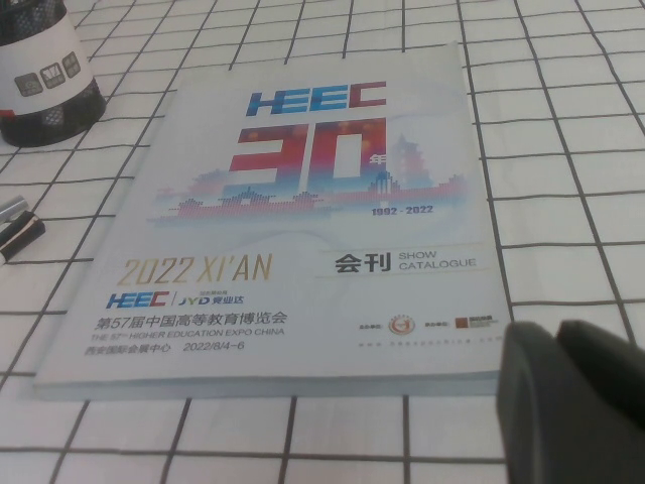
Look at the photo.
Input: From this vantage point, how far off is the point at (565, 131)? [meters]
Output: approximately 0.39 m
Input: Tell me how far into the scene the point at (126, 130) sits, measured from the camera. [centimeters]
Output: approximately 48 cm
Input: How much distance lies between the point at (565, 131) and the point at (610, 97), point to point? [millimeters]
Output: approximately 51 mm
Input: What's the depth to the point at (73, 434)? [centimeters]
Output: approximately 28 cm
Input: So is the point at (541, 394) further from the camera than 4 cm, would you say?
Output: yes
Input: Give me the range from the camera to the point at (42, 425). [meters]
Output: approximately 0.29 m
